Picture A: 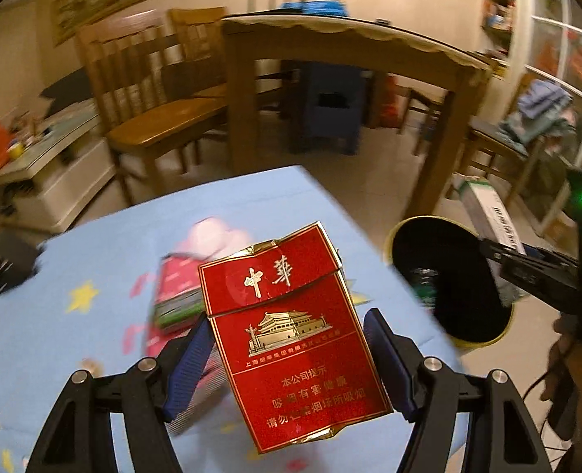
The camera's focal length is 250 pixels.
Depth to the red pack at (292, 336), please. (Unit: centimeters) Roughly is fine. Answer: about 10 cm
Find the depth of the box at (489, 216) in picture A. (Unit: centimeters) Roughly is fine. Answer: about 21 cm
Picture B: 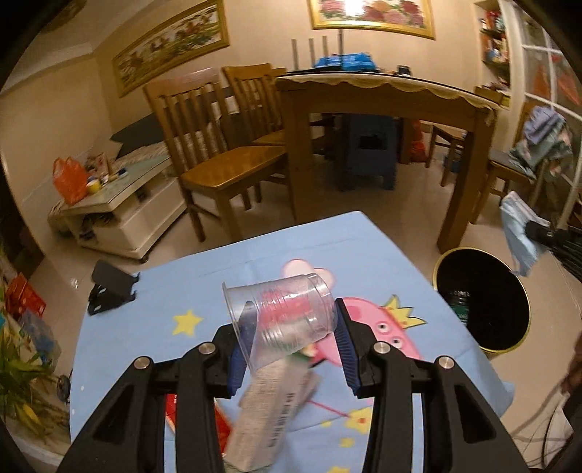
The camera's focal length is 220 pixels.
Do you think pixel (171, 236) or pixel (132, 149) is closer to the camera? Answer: pixel (171, 236)
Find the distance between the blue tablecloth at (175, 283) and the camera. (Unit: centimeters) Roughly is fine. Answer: about 35 cm
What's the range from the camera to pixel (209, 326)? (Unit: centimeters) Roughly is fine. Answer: about 29 cm
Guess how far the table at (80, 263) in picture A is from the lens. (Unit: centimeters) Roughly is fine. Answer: about 26 cm
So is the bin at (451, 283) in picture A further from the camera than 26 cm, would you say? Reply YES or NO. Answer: YES
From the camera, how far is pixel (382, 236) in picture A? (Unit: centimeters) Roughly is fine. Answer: about 101 cm
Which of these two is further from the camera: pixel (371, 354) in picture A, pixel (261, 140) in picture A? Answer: pixel (261, 140) in picture A
